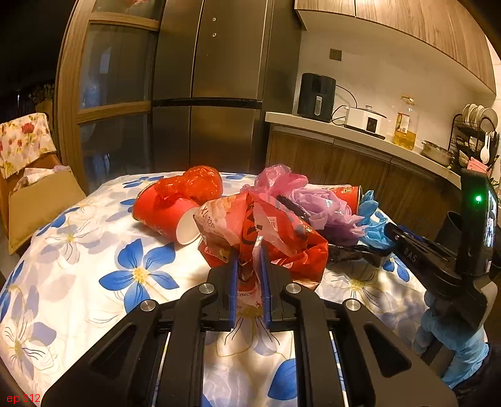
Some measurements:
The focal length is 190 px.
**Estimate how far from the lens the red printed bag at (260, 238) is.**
It's roughly 4.5 inches from the lens.

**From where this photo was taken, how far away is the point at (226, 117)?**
I'd say 32.6 inches.

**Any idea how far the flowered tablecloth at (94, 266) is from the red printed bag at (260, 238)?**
They're about 7.7 inches apart.

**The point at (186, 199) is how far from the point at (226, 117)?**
Best guess: 28.3 inches.

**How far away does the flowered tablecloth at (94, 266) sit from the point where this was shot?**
Close to 6.3 inches.

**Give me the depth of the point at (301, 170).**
Depth: 36.3 inches.

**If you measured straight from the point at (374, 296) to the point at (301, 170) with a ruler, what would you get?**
I get 31.5 inches.

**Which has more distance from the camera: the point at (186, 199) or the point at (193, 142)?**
It's the point at (193, 142).

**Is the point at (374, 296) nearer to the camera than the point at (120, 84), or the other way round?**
The point at (374, 296), it seems.

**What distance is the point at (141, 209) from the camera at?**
8.8 inches from the camera.

